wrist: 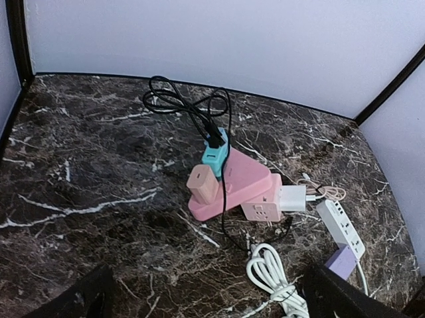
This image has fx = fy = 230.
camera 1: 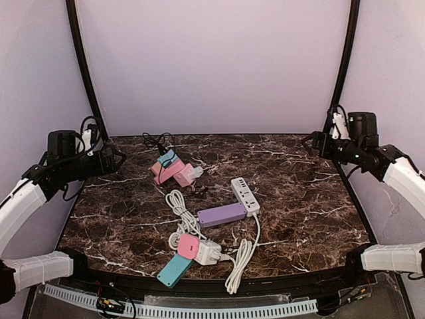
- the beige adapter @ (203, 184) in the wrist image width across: 0.045 m
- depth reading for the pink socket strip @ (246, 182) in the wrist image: 0.332 m
